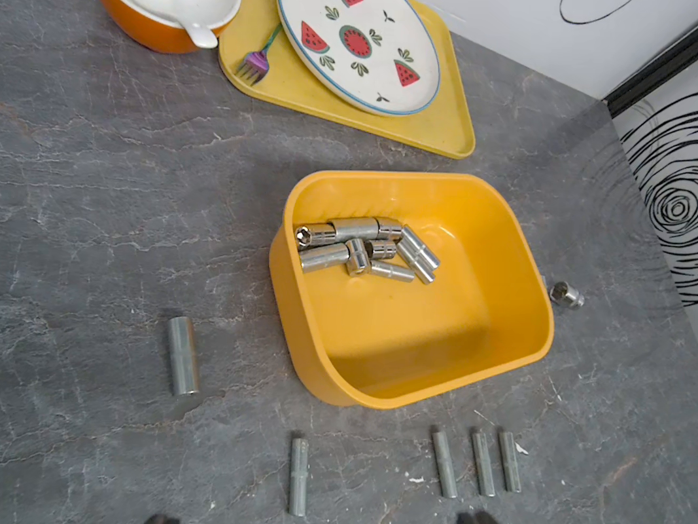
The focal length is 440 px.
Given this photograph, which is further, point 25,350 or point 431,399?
point 431,399

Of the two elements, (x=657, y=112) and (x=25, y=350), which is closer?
(x=25, y=350)

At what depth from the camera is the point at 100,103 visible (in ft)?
1.065

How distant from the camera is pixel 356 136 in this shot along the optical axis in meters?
0.457

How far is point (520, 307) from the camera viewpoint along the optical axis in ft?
1.345

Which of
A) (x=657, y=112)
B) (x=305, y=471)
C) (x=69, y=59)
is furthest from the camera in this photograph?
(x=657, y=112)

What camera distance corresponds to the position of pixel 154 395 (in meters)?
0.267

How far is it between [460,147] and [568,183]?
0.694 feet

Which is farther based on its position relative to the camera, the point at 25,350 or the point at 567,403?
the point at 567,403

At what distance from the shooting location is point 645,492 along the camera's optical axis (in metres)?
0.478

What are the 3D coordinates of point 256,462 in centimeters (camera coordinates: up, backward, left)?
(-12.6, -28.4, 6.3)

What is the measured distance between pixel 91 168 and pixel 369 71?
306 mm

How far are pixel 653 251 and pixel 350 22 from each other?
1.803ft

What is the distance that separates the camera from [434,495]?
345 millimetres

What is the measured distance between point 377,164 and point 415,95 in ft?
0.357

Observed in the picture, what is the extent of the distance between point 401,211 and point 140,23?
10.06 inches

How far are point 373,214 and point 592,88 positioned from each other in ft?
2.075

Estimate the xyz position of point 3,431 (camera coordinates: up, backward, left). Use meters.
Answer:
(-0.087, -0.221, 0.189)

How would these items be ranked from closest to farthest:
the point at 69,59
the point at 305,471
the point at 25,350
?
1. the point at 25,350
2. the point at 305,471
3. the point at 69,59

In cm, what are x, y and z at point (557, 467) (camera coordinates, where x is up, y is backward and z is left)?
(-18.4, -42.6, -19.6)

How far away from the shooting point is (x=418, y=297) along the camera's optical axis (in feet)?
1.339

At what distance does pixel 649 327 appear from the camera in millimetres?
609

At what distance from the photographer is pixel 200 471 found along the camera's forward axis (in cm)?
26.4
